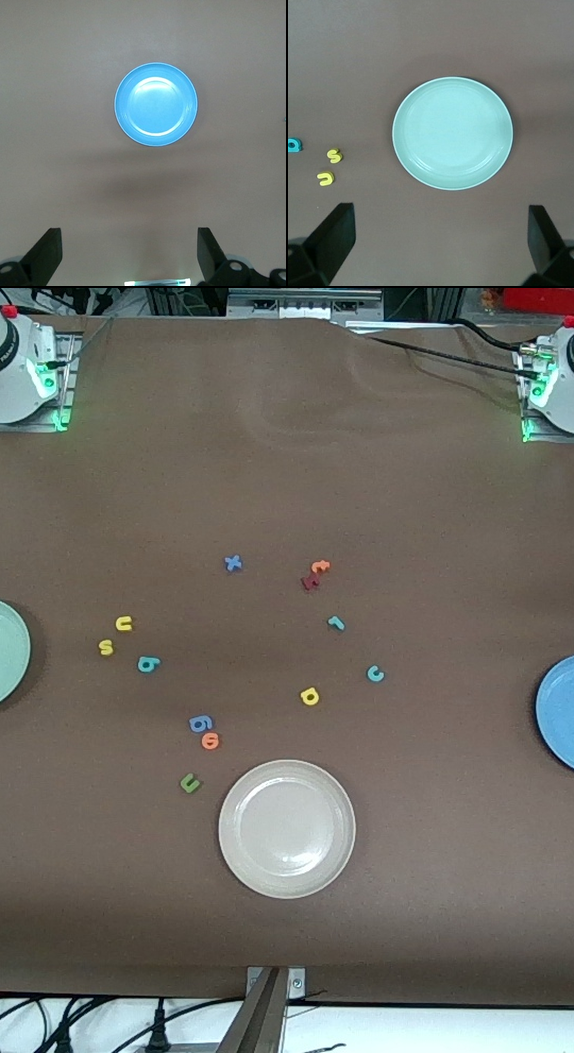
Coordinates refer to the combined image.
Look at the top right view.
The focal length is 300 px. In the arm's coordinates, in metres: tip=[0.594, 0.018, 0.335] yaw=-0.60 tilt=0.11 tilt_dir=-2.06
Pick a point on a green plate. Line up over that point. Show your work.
Green plate: at (452, 132)
Where the gripper would land: (452, 94)
Offset right in the image ≈ -0.002 m
Offset up in the image ≈ -0.067 m
Image right, in the arm's axes = (cos(yaw), sin(yaw)) = (cos(-0.60), sin(-0.60)) = (0.825, -0.565)
Image up, in the arm's axes = (-sin(yaw), cos(yaw)) = (0.565, 0.825)
Move = offset right × image right + offset up × image up = -0.002 × (0.825, -0.565) + (-0.067) × (0.565, 0.825) = (-0.040, -0.054) m
Goal = tip + move = (0.594, 0.018) + (-0.040, -0.054) = (0.554, -0.036) m
Distance to move = √((-0.040)² + (-0.054)²) = 0.067 m
Lined up to begin with (within 0.02 m)? 0.067 ≥ 0.02, so no
